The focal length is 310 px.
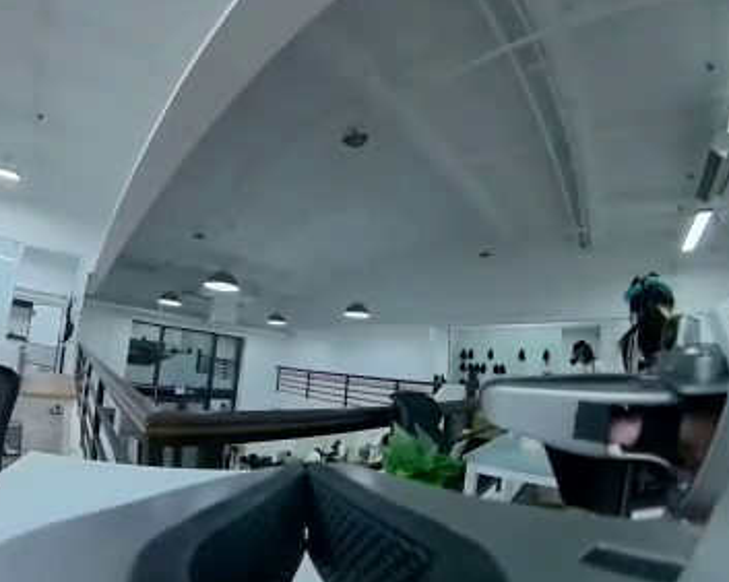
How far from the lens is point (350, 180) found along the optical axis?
3.930 metres

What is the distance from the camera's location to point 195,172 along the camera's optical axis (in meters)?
3.492

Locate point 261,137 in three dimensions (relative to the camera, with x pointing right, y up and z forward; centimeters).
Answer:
(-106.5, 170.0, 307.2)

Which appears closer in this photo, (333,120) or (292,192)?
(333,120)

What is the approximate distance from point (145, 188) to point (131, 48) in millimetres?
1701

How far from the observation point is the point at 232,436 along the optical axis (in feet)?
2.246

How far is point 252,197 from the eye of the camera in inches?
163.25

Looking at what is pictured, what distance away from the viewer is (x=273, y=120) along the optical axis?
2.879 m

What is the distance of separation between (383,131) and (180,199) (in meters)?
3.026

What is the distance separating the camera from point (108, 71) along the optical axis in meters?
2.039

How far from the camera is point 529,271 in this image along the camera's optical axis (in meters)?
5.414

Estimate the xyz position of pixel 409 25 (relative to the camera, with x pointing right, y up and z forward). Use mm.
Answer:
(428, 2006, 2011)

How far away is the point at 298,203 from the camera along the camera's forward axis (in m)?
4.394

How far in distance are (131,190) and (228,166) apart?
2036mm

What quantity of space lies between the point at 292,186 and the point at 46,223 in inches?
150.54

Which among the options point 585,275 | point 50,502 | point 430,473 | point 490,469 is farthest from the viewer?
point 585,275

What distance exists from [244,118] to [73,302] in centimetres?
350.6

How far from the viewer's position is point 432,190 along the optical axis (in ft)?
13.624

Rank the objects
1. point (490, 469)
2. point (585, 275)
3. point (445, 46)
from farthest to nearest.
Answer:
point (585, 275), point (445, 46), point (490, 469)

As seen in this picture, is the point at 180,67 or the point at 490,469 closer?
the point at 490,469

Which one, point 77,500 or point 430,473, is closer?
point 77,500

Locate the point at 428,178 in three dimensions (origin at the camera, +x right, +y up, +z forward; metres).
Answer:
(0.837, 1.425, 3.913)

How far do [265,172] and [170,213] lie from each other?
6.523ft
